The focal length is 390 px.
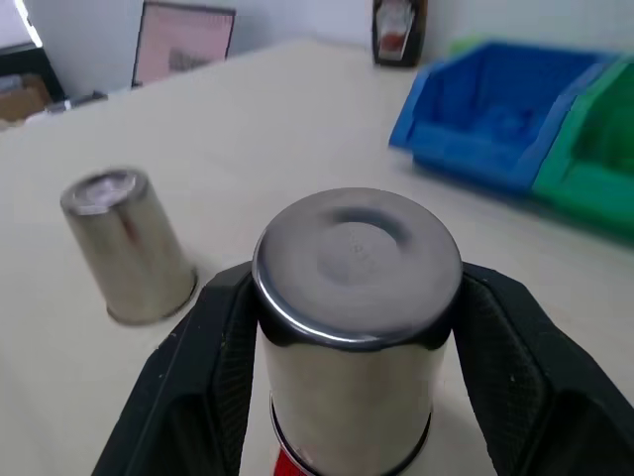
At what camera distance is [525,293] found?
0.077 metres

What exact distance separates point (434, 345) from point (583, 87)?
337 mm

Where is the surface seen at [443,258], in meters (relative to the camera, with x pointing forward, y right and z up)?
(0.088, 0.030, -0.005)

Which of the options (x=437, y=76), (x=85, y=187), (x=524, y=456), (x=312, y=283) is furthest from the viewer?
(x=437, y=76)

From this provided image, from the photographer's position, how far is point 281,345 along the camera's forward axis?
0.271 feet

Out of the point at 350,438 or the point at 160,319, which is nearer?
the point at 350,438

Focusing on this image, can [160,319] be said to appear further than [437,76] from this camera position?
No

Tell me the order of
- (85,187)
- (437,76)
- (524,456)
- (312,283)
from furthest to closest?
(437,76)
(85,187)
(312,283)
(524,456)

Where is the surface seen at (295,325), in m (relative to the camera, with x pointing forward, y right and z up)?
(0.076, -0.003, -0.017)

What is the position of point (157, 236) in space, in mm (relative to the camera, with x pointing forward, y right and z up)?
(228, -90, 0)

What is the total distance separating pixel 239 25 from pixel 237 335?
1084 millimetres

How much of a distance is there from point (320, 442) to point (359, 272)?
0.148ft

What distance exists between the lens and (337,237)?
97 mm

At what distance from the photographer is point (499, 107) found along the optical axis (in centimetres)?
44.7

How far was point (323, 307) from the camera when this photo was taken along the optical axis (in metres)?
0.079

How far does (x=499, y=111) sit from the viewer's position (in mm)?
444

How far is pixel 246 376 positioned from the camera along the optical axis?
79mm

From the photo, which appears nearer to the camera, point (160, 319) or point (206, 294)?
point (206, 294)

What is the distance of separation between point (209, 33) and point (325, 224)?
1.011 m

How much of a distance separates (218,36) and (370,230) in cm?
99.0

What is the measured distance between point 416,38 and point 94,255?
1.934 feet

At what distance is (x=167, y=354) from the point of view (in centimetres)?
6.5

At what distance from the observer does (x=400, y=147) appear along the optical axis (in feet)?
1.164
